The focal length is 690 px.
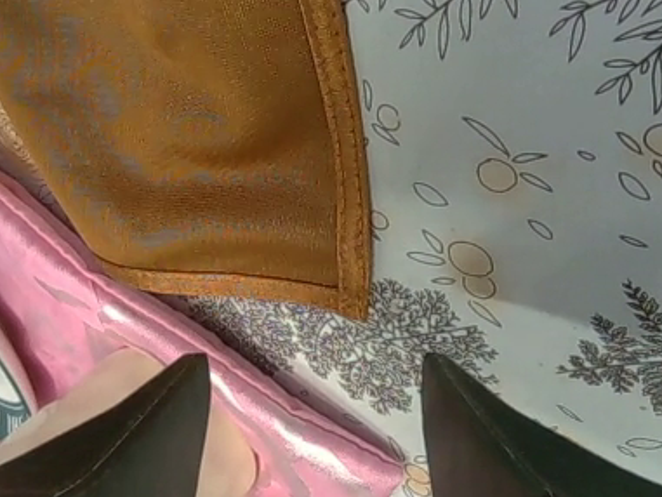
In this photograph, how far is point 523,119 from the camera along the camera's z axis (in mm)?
132

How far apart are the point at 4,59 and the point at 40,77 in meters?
0.013

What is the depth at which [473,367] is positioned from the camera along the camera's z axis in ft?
0.584

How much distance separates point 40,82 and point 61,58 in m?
0.011

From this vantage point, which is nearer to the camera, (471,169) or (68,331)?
(471,169)

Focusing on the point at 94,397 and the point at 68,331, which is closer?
the point at 94,397

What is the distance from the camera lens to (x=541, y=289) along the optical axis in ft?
0.497

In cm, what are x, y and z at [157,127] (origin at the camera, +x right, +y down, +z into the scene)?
(-4.7, -3.2, 18.4)

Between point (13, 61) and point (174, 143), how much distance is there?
5.7 cm

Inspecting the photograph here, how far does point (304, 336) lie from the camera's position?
21.4 cm

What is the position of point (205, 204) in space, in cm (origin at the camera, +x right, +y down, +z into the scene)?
(-3.4, -1.2, 18.5)

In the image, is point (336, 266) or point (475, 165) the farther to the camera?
point (336, 266)

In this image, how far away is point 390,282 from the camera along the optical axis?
17.8 centimetres

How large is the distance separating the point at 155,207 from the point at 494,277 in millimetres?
95

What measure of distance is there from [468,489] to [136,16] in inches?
5.22

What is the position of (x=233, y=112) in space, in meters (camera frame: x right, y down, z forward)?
(-0.024, -0.033, 0.167)

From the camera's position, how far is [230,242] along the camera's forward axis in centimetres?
18.7

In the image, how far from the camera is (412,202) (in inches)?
6.26

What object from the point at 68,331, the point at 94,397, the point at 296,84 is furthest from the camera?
the point at 68,331

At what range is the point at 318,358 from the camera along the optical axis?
8.55 inches

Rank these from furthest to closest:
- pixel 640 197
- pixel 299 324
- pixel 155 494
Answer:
pixel 299 324 → pixel 640 197 → pixel 155 494

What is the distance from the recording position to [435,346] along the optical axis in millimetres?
182

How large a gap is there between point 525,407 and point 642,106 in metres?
0.087
